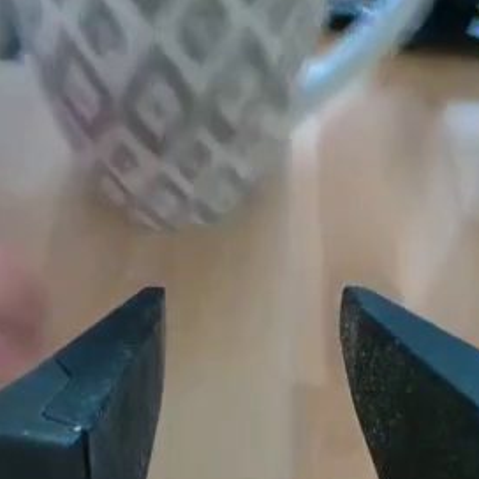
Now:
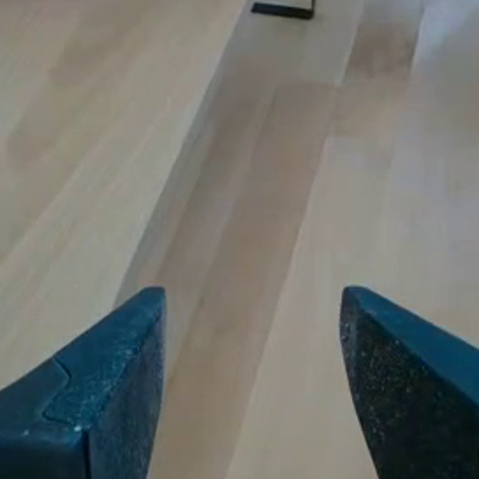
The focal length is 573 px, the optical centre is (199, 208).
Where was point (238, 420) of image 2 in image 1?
out of view
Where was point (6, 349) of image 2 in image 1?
out of view
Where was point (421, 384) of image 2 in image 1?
on the gripper
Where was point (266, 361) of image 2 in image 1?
out of view
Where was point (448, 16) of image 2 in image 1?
[427, 256]
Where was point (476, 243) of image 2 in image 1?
out of view
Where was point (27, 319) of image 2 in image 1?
out of view
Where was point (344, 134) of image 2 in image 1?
[351, 476]
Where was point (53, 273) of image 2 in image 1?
out of view
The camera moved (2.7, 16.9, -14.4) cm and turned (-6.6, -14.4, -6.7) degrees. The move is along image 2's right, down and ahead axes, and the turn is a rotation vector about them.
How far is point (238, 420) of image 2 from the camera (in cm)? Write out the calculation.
Same point in image 1: out of view, so can't triangulate
Depth by eye ≈ 32.7 cm
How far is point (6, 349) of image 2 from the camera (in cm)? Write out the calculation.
Same point in image 1: out of view, so can't triangulate
Depth by eye ≈ 20.9 cm
